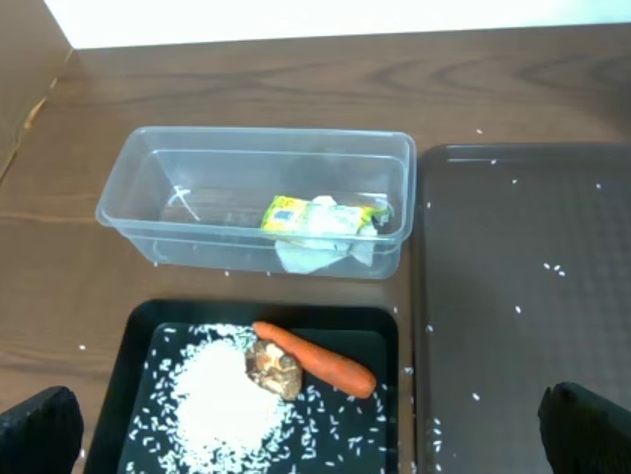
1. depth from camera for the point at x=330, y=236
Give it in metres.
0.45 metres
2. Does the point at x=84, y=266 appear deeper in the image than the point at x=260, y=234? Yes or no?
Yes
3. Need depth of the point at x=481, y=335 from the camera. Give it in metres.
0.48 metres
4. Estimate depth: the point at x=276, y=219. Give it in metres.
0.55 metres
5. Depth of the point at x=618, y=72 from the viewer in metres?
0.64 metres
